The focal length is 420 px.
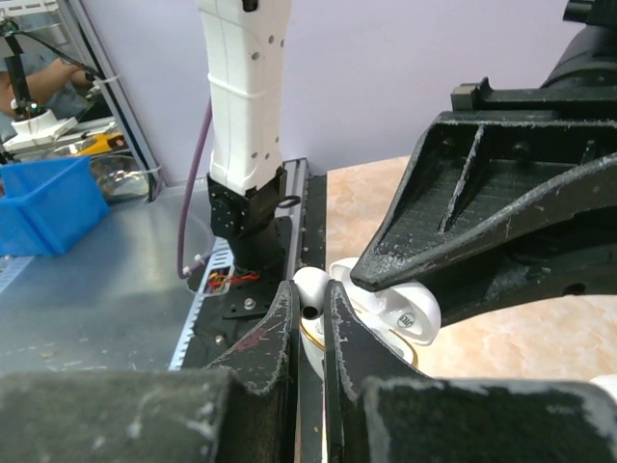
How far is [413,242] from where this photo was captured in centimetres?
15.0

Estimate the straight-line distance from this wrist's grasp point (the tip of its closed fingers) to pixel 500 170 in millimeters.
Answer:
87

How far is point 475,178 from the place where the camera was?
0.528 ft

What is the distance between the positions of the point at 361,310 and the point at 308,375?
5.4 centimetres

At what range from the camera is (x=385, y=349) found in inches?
3.43

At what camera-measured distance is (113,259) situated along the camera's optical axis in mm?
662

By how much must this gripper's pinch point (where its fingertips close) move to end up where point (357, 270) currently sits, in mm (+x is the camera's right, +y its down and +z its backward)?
(15, -7, -2)

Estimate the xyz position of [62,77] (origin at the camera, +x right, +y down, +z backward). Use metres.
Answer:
(-0.723, -0.452, -1.252)

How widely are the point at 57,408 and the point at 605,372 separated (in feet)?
1.36

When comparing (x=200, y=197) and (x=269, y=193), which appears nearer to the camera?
(x=269, y=193)

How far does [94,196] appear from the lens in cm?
77.1

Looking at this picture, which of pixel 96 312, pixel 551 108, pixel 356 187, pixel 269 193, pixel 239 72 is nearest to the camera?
pixel 551 108

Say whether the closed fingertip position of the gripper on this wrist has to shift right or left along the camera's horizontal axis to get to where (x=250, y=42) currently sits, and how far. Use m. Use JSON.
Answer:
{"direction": "left", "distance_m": 0.050}

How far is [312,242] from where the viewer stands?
58.7 cm

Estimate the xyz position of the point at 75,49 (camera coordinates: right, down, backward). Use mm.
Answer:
(-383, -299, -701)

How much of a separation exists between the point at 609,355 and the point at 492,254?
0.887 ft

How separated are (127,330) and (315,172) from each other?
1.504 ft

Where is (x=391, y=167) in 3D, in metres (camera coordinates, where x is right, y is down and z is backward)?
(0.143, -0.110, -0.709)

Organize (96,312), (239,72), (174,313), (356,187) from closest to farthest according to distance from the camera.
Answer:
(239,72) → (174,313) → (96,312) → (356,187)

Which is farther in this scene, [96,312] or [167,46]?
[167,46]

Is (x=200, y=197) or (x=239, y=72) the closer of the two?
(x=239, y=72)

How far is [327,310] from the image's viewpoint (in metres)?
0.12

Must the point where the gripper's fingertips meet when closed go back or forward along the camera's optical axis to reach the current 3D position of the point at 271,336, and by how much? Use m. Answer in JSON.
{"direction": "back", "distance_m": 0.053}

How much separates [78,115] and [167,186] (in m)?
0.79

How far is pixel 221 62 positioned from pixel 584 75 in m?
0.28

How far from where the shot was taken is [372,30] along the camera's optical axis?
2.219 ft

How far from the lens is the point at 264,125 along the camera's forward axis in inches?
16.00
